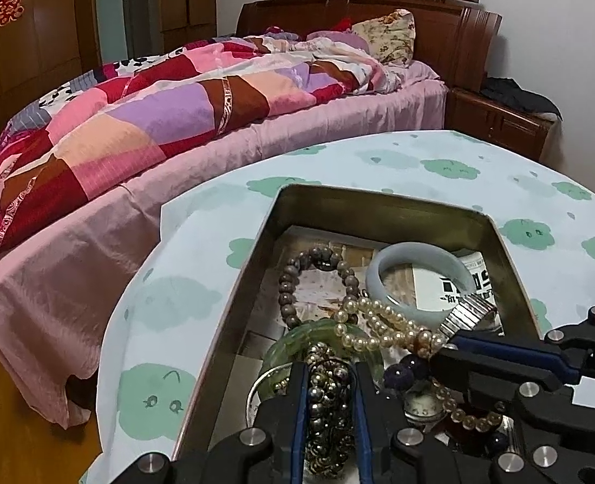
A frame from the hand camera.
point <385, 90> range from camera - 121.8 cm
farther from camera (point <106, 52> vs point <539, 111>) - Point <106, 52>
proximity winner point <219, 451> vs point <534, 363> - Point <219, 451>
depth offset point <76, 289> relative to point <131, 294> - 36.2 cm
